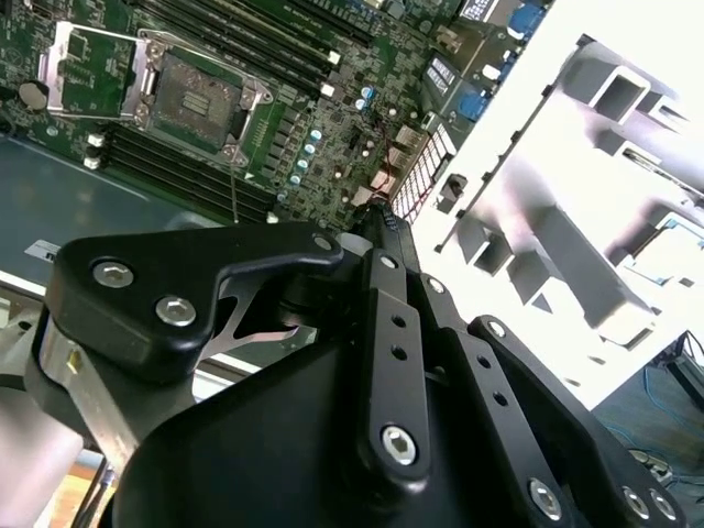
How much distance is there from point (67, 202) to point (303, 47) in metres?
0.206

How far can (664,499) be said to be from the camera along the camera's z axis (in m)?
0.082

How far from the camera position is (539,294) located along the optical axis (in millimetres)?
381

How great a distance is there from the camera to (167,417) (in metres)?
0.070

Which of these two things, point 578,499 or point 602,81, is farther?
point 602,81

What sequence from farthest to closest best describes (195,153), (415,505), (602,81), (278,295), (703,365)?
(703,365) > (195,153) > (602,81) > (278,295) > (415,505)

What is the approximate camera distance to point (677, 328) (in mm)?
452

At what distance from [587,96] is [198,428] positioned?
335 millimetres

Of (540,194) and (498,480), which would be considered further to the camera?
(540,194)

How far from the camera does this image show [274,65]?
1.028 feet

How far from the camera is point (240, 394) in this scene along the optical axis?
0.070 m

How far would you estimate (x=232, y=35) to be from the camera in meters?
0.303

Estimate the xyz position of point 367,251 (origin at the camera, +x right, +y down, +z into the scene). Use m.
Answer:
(0.005, -0.003, 0.128)

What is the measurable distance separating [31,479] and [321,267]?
0.423 meters

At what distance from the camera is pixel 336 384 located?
0.080 meters

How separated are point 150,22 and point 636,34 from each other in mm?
344

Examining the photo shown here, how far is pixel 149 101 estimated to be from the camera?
32.8 centimetres

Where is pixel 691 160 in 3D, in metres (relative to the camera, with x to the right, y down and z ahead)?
(0.278, -0.082, 0.352)

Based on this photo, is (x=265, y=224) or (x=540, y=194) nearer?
(x=265, y=224)

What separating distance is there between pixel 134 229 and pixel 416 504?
1.058ft

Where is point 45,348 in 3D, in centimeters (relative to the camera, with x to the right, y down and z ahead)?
(-5.8, 1.7, 8.1)

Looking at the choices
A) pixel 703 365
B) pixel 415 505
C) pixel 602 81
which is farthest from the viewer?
pixel 703 365

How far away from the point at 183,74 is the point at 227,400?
31.3cm
